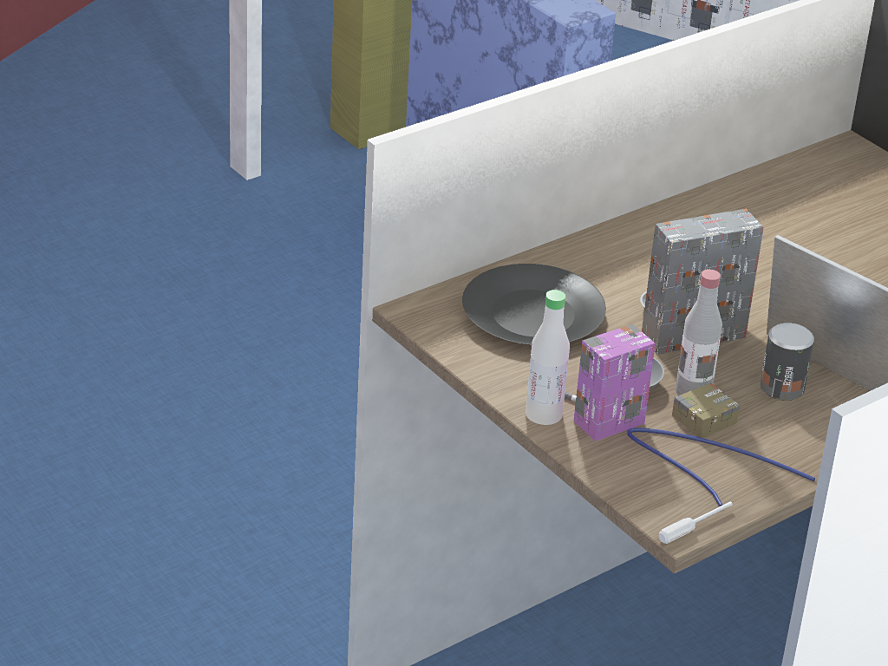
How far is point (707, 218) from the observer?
3590 millimetres

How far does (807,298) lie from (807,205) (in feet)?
1.73

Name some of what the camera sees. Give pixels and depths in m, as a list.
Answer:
- plate [522, 301]: 3.756 m

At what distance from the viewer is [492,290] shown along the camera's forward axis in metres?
3.77

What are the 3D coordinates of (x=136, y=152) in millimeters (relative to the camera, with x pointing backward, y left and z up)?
(-5887, 836, 492)

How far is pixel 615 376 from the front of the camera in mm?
3391

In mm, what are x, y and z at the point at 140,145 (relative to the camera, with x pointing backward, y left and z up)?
(-5919, 829, 514)

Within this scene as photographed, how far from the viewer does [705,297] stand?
11.316 feet

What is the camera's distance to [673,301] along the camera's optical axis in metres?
3.60

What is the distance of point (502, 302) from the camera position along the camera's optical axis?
3750mm

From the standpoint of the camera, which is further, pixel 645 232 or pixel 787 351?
pixel 645 232

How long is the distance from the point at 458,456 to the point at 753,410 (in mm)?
727

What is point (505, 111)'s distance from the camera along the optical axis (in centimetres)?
368.1

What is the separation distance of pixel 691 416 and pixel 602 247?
54.5 cm

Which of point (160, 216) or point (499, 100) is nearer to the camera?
point (499, 100)

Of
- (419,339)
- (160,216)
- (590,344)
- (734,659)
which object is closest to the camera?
(590,344)

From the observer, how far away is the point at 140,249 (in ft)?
18.03

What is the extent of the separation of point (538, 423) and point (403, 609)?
0.86 m
